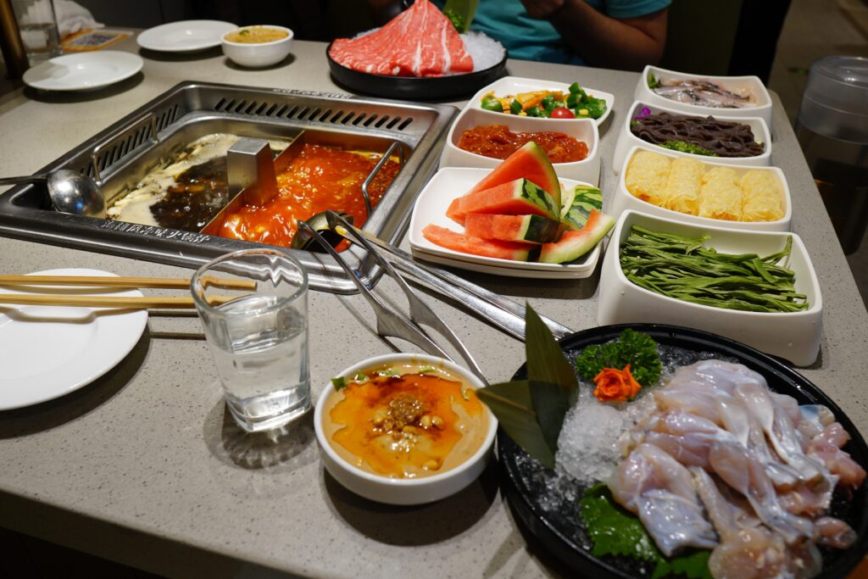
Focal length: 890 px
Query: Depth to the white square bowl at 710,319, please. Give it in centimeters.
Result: 60.6
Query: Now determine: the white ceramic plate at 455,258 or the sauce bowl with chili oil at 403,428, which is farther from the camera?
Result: white ceramic plate
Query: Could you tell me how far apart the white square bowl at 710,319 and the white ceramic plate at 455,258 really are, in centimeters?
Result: 19.5
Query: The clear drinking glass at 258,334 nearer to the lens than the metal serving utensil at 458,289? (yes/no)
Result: Yes
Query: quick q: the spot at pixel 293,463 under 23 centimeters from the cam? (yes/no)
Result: No
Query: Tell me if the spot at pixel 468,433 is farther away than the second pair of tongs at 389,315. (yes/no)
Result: No
